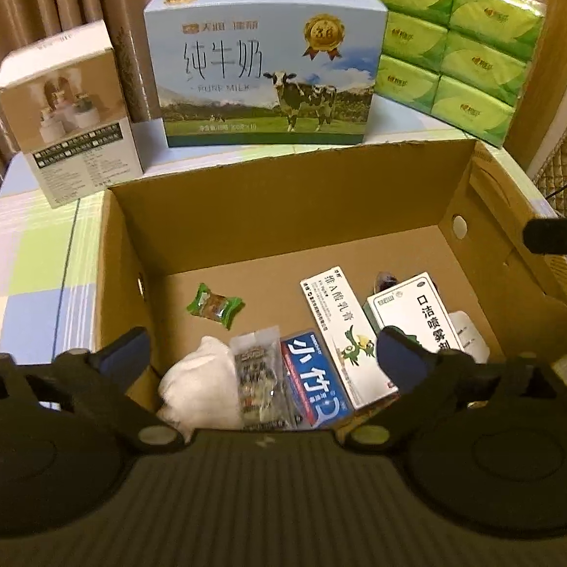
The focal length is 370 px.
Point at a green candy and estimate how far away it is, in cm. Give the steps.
Pixel: (215, 305)
Opposite edges: (195, 297), (236, 315)
Span in the image = sqrt((236 - 195)**2 + (315 - 297)**2) = 45 px
Actual span ~ 4.3 cm
Depth = focal length * actual span / span in the image = 370 * 4.3 / 45 = 35.4 cm
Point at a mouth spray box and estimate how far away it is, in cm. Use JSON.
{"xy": [416, 311], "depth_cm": 26.5}
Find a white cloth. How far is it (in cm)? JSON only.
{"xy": [207, 384], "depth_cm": 25.1}
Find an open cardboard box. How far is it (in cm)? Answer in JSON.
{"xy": [275, 196], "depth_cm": 30.5}
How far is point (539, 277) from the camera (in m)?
0.245
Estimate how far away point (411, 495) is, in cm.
4.4
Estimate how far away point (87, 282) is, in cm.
35.8
